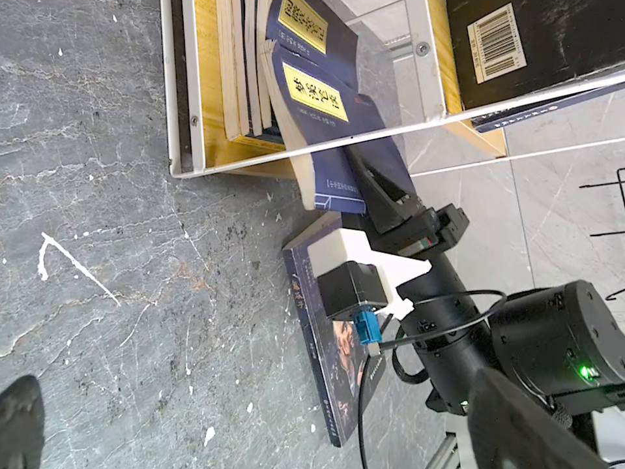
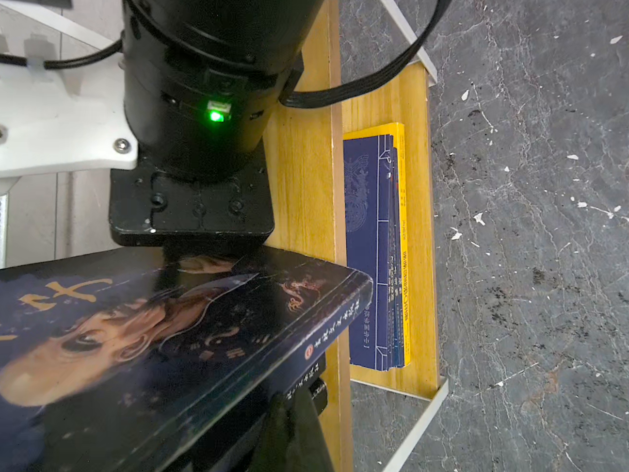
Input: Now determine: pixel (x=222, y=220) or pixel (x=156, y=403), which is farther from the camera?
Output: Pixel (x=222, y=220)
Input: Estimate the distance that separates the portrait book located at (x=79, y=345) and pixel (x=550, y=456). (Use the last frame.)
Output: About 357 millimeters
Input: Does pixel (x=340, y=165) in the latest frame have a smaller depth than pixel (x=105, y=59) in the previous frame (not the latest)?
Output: Yes
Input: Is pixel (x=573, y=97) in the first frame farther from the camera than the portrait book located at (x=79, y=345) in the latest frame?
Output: Yes
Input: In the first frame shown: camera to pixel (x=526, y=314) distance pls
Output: About 332 millimeters
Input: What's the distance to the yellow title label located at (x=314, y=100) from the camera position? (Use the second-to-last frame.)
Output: About 351 millimeters
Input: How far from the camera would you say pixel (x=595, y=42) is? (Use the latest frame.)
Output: About 270 millimeters
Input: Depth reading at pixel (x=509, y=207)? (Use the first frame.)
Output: About 896 millimeters
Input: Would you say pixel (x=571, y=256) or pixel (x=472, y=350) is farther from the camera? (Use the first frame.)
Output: Pixel (x=571, y=256)
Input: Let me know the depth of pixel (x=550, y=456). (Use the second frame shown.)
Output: About 289 millimeters
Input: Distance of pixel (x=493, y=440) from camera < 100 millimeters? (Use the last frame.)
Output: No
